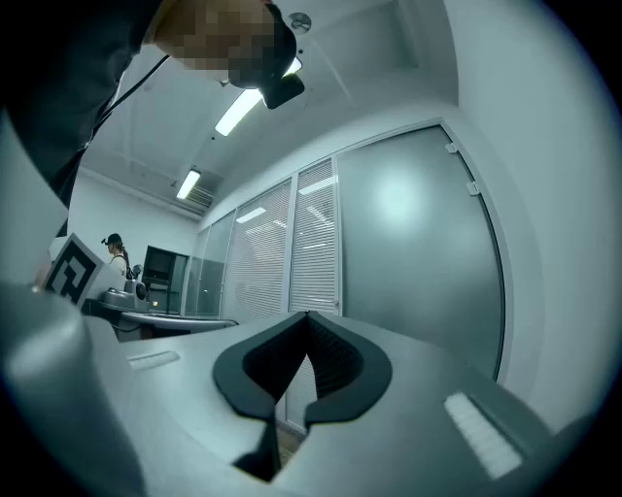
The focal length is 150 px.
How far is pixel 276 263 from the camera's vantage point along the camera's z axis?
1.215 meters

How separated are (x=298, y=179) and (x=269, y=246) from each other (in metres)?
0.675

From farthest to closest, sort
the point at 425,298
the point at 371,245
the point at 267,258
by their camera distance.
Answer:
the point at 267,258
the point at 371,245
the point at 425,298

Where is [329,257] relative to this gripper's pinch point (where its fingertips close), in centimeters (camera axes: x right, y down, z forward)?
(11.9, 2.1, 82.0)

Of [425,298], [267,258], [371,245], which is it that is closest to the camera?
[425,298]

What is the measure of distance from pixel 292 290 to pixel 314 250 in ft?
1.124

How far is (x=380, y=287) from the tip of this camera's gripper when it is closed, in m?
0.709

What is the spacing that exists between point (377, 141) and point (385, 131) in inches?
4.11

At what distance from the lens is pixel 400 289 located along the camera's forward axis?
2.088 ft

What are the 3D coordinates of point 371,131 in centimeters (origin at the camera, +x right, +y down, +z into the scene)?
(45.4, -87.9, 91.1)

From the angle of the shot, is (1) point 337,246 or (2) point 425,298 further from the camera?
(1) point 337,246

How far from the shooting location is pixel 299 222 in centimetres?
115.2

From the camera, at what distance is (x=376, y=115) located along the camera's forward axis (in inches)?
35.95

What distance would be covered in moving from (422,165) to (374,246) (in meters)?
0.563

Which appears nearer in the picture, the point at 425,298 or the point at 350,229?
the point at 425,298

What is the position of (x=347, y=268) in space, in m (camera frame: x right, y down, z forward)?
(0.203, 0.130, 0.833)

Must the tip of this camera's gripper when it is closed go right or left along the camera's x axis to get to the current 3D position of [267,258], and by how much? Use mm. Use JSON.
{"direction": "left", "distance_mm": 397}

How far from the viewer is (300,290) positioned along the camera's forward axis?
3.300 feet

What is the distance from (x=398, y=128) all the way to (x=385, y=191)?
1.737 feet

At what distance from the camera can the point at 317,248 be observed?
1.001m

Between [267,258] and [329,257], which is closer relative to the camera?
[329,257]

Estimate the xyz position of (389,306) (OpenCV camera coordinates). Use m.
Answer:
(0.381, 0.299, 0.650)

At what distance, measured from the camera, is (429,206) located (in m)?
0.626

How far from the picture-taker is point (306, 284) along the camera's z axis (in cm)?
98.9

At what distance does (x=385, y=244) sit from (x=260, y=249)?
3.603 feet

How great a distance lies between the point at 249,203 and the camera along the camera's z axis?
5.735ft

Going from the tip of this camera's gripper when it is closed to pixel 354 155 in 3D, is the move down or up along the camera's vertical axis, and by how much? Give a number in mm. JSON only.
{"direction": "up", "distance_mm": 727}
